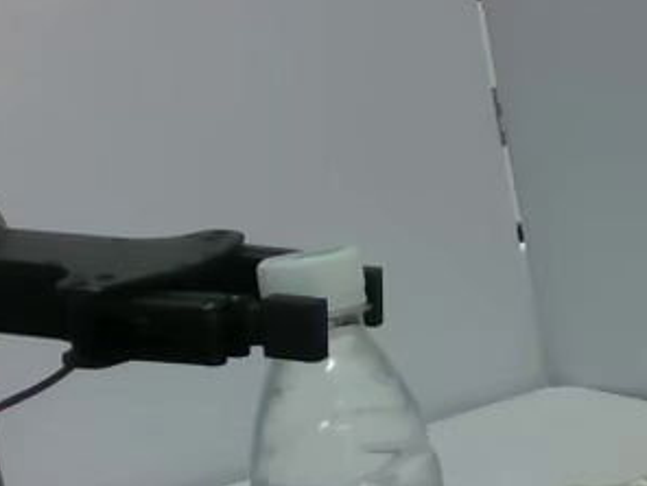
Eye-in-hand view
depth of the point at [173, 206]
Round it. 88 cm
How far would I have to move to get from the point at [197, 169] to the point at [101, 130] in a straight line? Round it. 7 cm
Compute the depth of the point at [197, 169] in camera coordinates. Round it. 88 cm
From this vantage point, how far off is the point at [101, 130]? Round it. 86 cm
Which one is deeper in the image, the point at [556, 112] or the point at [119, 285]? the point at [556, 112]
